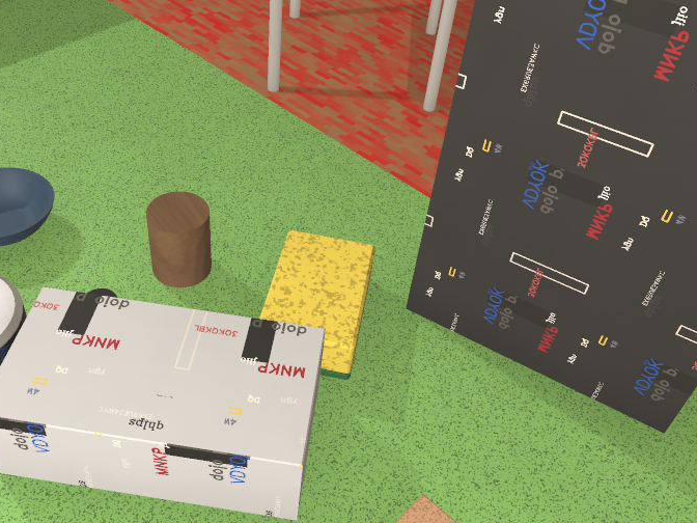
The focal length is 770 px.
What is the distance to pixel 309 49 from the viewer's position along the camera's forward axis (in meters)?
2.025

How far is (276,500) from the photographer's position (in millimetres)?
430

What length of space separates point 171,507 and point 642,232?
1.007 ft

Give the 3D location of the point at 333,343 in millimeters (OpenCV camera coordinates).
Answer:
(-10, 53, 495)

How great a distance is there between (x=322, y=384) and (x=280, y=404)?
0.089 metres

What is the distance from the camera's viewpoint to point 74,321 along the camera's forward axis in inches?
17.85

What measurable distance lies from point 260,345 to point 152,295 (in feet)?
0.447

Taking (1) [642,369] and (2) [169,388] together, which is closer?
(2) [169,388]

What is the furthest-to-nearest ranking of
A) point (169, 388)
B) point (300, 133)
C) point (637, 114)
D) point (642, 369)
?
point (300, 133) > point (642, 369) > point (169, 388) > point (637, 114)

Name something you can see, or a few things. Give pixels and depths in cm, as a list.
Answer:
- cylinder (179, 239): 52.9 cm
- sponge (323, 293): 52.4 cm
- box (157, 402): 42.0 cm

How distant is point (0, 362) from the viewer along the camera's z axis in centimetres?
47.7

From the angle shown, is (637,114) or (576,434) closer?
(637,114)

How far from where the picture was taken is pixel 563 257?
470 millimetres

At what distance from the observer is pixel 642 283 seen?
1.487ft

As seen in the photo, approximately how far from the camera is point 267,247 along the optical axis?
60.1 centimetres

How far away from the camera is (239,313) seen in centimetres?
55.0

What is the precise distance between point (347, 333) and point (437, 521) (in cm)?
13.5

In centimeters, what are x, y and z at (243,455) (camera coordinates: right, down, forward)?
(-5.5, 10.1, 40.2)
